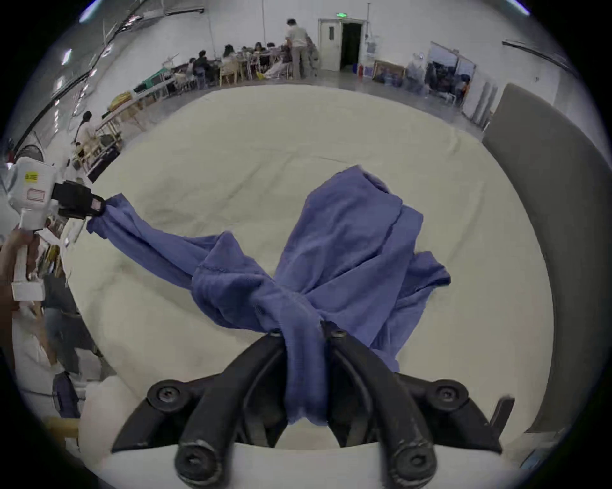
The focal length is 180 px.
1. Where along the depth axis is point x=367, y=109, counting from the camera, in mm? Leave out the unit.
594
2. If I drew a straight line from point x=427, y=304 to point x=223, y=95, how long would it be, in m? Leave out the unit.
1.385
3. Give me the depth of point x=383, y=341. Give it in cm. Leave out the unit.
19.9
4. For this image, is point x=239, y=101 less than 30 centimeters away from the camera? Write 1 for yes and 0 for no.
0
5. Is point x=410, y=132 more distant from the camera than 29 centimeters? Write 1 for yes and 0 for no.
1
